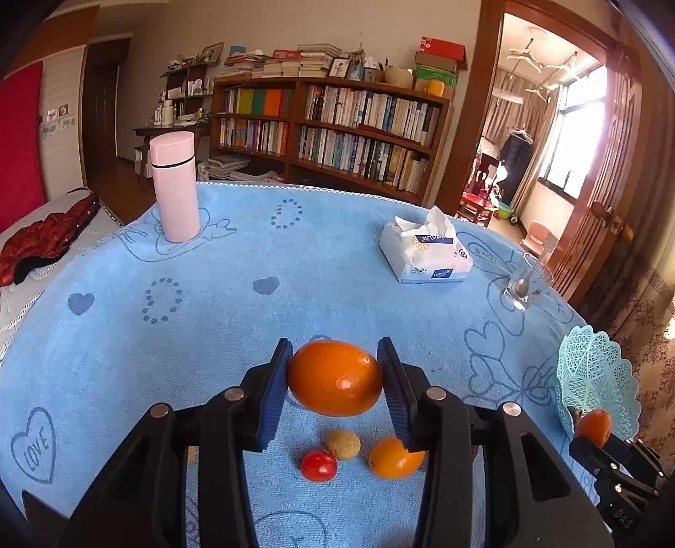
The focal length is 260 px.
front-most of pixel (184, 118), pixel (231, 361) - pixel (231, 361)
pixel (325, 140) range from camera - 1318 millimetres
nearer of pixel (500, 275) and pixel (422, 455) - pixel (422, 455)
viewer distance to pixel (216, 103) - 1479 millimetres
line length pixel (136, 326) to pixel (216, 103) - 1986 millimetres
true distance pixel (325, 140) to pixel (422, 455) - 1481 millimetres
dist pixel (184, 118) to pixel (231, 361) - 2196 millimetres
pixel (136, 326) depth value - 205 millimetres
